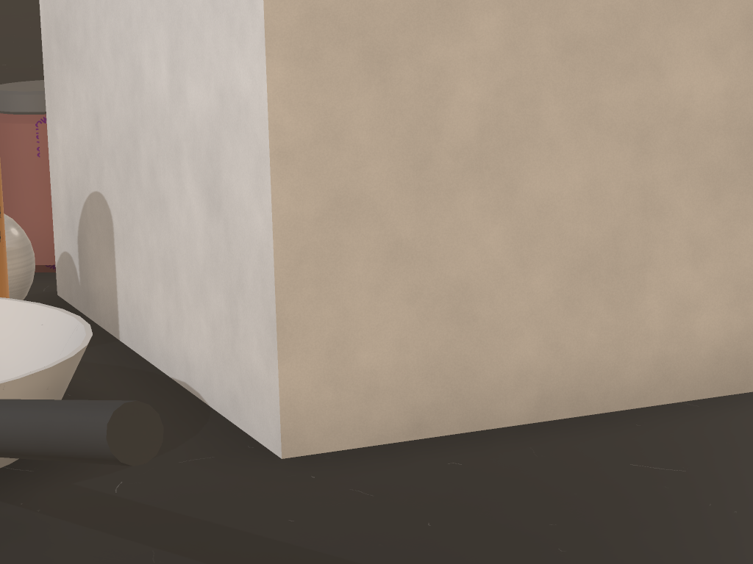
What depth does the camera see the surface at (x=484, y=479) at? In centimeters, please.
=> 84.6 cm.
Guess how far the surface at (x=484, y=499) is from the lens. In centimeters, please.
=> 82.0 cm.
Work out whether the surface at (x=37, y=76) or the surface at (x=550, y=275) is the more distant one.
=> The surface at (x=37, y=76).
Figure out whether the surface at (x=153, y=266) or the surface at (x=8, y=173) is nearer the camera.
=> The surface at (x=153, y=266).
